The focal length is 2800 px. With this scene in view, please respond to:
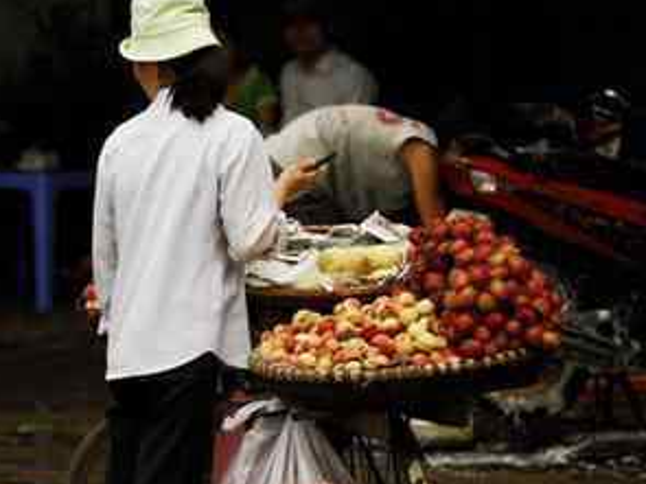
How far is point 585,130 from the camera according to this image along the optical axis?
12181 mm

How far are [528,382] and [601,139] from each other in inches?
181

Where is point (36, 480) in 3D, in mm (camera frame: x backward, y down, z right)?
(-10772, 920, -1106)

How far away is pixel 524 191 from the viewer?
448 inches

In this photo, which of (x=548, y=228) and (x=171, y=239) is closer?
(x=171, y=239)

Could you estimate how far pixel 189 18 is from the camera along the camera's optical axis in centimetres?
725

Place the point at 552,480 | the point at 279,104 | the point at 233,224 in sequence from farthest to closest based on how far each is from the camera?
the point at 279,104
the point at 552,480
the point at 233,224

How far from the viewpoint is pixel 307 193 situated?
10057mm

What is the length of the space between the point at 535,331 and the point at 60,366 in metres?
7.26

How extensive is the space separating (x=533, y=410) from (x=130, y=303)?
4.12 meters

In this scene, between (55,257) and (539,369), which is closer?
(539,369)

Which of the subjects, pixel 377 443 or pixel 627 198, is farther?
pixel 627 198

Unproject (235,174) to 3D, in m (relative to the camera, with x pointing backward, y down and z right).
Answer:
(-7.23, -0.18, -0.23)

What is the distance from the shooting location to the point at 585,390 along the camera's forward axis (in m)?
11.7

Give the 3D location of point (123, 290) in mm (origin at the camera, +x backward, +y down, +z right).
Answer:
(-7337, 127, -523)

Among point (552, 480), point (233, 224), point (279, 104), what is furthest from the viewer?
point (279, 104)

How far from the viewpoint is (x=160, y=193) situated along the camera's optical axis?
725 cm

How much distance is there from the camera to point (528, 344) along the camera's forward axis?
24.5 feet

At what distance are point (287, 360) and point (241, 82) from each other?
7869 mm

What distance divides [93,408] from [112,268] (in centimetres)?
556

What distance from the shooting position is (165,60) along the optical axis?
23.8 ft

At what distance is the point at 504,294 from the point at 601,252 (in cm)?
401

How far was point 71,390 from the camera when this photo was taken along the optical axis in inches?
534
